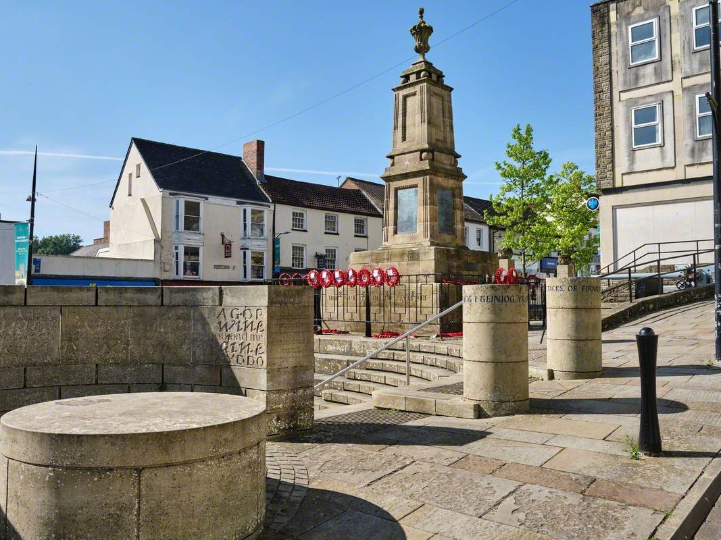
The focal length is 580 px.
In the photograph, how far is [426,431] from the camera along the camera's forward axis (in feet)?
20.4

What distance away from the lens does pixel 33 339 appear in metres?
6.23

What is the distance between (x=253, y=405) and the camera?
162 inches

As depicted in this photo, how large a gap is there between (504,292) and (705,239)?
20037mm

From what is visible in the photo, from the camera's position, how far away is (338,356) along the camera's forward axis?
1281 cm

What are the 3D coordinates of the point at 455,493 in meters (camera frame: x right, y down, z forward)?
(0.71, 1.67, 4.35)

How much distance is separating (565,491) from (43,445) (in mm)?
3549

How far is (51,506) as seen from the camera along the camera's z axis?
10.4ft

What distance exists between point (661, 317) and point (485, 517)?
48.5ft

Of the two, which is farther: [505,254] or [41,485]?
[505,254]

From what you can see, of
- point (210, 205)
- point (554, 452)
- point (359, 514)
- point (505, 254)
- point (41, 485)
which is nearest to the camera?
point (41, 485)

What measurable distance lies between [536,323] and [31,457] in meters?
17.4

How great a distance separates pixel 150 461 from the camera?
319 cm

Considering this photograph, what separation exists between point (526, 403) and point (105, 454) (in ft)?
17.1

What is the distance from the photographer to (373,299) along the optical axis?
52.0 feet

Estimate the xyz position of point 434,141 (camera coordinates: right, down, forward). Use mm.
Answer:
(2018, -3532, 15937)

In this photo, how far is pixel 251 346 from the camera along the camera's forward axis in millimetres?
6346

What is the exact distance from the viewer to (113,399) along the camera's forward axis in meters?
4.34

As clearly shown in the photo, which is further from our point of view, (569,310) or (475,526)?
(569,310)

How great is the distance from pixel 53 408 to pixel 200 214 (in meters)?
32.9

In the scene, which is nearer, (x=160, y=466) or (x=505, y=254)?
(x=160, y=466)

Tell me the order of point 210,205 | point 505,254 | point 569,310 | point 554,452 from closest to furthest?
1. point 554,452
2. point 569,310
3. point 505,254
4. point 210,205

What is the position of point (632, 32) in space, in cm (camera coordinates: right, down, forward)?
(1201, -1051, 2576)
